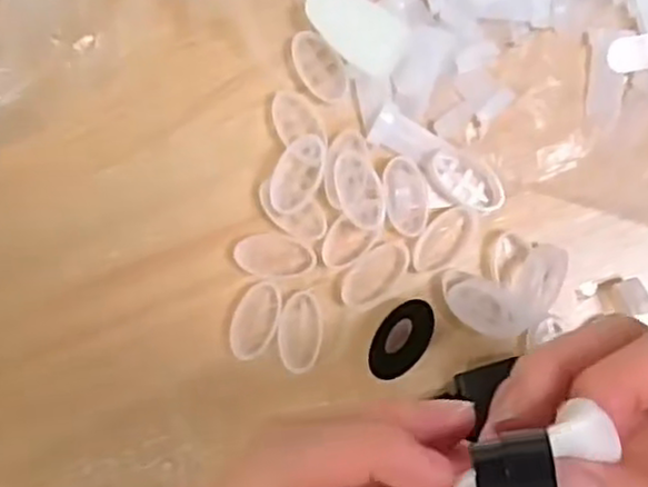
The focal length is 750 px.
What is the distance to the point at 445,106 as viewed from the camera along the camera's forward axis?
1.017 ft

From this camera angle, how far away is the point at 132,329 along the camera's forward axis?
316 millimetres

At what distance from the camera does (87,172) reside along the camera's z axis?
0.310m

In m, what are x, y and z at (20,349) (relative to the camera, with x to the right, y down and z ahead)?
(-0.129, 0.045, 0.317)

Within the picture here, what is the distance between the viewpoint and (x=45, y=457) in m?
0.312

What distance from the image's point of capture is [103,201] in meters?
0.313

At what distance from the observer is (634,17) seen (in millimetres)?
308

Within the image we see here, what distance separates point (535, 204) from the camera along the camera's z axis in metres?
0.309

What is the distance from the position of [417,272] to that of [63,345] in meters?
0.153

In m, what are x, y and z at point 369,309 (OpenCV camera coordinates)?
(0.019, 0.027, 0.308)

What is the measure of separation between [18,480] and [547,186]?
252 mm

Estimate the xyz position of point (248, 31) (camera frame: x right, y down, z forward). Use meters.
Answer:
(-0.032, -0.089, 0.317)

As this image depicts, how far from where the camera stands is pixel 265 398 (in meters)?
0.304

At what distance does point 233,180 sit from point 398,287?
8.1 centimetres

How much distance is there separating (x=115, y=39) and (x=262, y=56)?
6.8cm

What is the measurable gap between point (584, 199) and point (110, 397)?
0.214 metres

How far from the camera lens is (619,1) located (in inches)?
12.00

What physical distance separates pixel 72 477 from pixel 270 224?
0.135 m
